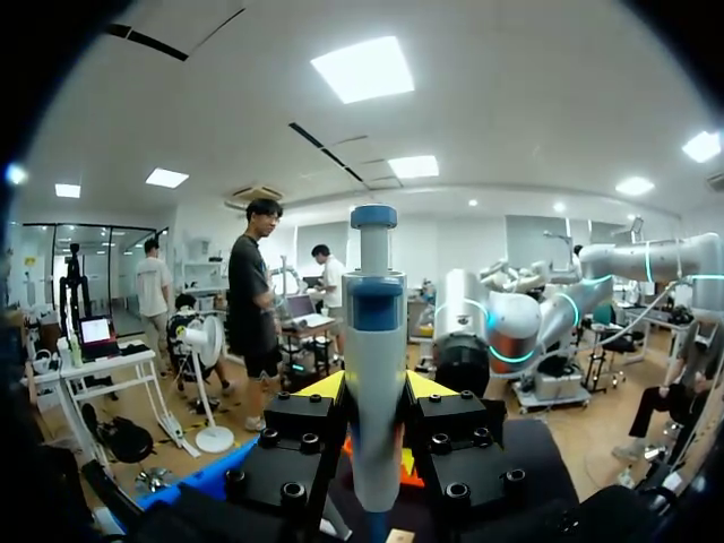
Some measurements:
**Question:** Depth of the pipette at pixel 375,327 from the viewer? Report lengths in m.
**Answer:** 0.090m

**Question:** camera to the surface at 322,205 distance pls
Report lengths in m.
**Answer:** 4.349m

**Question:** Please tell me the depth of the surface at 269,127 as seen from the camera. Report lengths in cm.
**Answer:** 181.0cm

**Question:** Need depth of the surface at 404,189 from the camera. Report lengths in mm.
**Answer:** 3690mm

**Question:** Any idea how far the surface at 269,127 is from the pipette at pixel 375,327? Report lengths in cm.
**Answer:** 250.5cm

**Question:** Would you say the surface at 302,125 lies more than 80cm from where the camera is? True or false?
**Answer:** true

